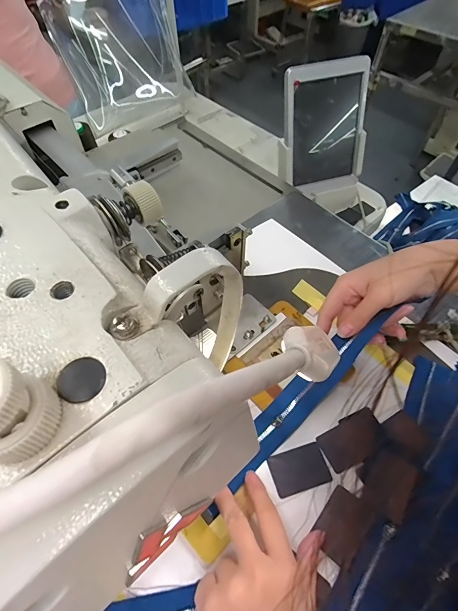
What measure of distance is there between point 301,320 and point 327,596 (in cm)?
24.4

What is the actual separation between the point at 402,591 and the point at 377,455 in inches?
3.81

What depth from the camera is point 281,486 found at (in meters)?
0.306

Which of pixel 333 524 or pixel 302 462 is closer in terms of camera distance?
pixel 333 524

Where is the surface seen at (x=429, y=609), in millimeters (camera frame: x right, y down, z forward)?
(152, 230, 264)

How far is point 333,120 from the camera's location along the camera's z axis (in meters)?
0.598

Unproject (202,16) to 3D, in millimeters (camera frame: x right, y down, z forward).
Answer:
(-100, -1082, 1243)

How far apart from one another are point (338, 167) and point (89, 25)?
0.557 metres

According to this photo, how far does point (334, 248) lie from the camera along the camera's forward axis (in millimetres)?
495

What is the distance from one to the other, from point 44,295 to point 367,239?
18.22 inches

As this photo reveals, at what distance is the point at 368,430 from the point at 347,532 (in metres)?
0.090

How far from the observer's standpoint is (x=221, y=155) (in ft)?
2.009

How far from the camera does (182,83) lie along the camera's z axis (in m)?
0.844

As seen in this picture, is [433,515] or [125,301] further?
[433,515]

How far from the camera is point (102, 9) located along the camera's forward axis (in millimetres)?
640

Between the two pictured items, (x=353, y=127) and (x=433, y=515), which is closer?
(x=433, y=515)

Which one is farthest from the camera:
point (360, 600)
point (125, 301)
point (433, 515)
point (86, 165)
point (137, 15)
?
point (137, 15)

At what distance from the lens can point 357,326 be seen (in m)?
0.333

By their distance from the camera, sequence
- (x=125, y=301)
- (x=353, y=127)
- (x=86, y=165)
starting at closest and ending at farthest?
(x=125, y=301)
(x=86, y=165)
(x=353, y=127)

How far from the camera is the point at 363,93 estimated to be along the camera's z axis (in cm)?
57.5

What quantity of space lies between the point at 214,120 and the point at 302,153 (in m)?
0.412

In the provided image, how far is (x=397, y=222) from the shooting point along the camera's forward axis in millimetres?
859

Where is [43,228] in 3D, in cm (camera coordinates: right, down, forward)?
(-6.8, -2.8, 12.1)
